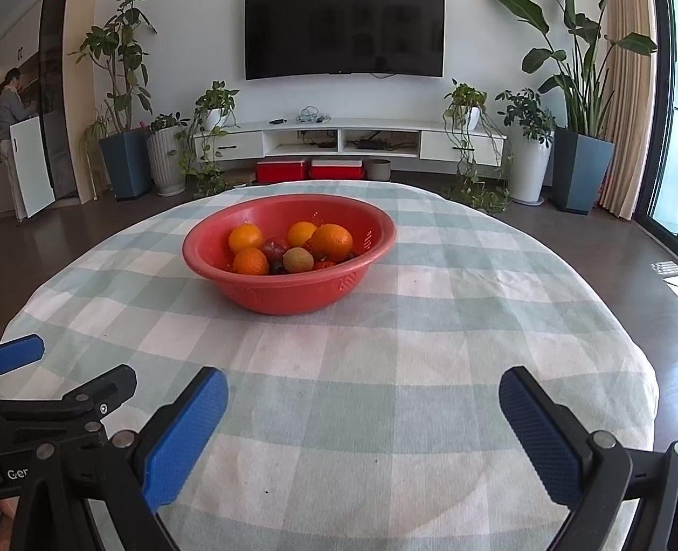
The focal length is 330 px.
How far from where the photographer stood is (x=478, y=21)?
1.559 m

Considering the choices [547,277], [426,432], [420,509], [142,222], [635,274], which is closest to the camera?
[420,509]

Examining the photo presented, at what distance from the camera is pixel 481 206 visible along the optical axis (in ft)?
5.712

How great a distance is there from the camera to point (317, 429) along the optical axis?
0.186 metres

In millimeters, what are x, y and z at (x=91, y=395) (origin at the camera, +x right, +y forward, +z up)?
(-116, 114, -55)

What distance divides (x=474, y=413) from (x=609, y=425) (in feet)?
0.346

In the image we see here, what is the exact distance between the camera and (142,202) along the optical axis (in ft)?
6.975

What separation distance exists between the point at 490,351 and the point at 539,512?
0.436 ft

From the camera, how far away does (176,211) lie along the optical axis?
1.677ft

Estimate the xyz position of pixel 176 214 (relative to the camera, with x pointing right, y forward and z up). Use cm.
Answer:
(-27.1, 49.6, 10.1)

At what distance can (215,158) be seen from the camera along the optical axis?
6.596 feet

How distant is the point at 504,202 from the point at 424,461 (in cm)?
197.5

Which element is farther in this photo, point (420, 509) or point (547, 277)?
point (547, 277)

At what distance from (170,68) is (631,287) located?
325.6 centimetres

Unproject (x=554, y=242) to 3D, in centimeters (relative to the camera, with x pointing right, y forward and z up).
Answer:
(110.8, 143.7, 17.3)

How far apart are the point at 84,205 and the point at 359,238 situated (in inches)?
123.39

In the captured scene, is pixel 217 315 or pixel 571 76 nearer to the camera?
pixel 217 315

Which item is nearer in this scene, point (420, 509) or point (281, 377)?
point (420, 509)

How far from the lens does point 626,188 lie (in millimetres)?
1604

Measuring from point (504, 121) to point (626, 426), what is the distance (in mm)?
2185

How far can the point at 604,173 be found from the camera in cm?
157.4

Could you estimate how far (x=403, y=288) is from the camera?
31.0cm

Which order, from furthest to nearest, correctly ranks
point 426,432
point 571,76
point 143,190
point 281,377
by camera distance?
1. point 143,190
2. point 571,76
3. point 281,377
4. point 426,432
